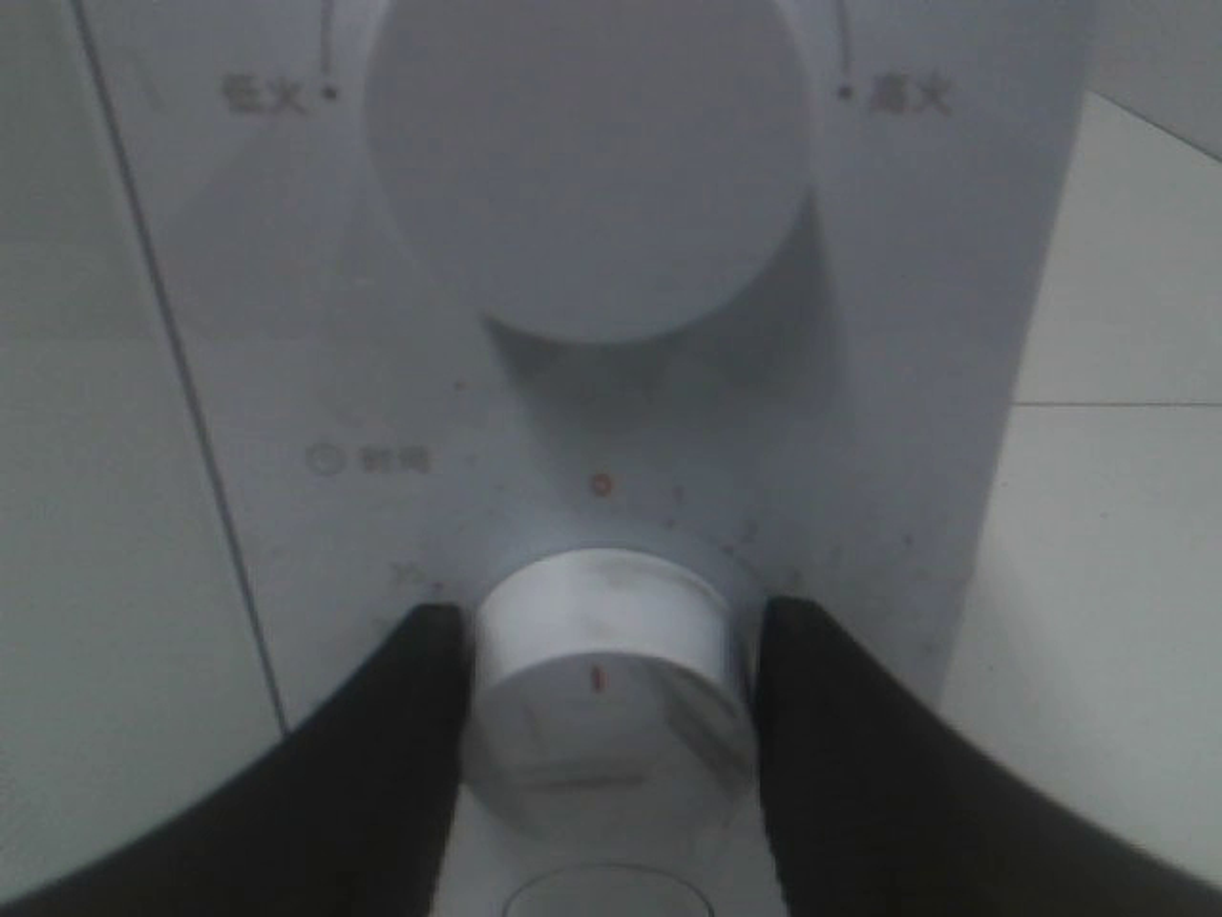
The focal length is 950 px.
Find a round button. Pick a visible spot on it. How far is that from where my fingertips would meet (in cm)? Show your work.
Where the fingertips would meet: pixel (612, 669), depth: about 12.0 cm
Round button: pixel (592, 167), depth: about 7.8 cm
Forward = object depth - fingertip depth = 7.8 - 12.0 = -4.2 cm
Right of the fingertips: about -0.2 cm
Down from the fingertips: about -5.2 cm
Straight-line distance = sqrt(forward^2 + right^2 + down^2) = sqrt((-4.2)^2 + (-0.2)^2 + (-5.2)^2) = 6.7 cm
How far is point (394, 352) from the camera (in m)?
0.10
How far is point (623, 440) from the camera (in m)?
0.11
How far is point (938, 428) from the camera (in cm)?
11.1
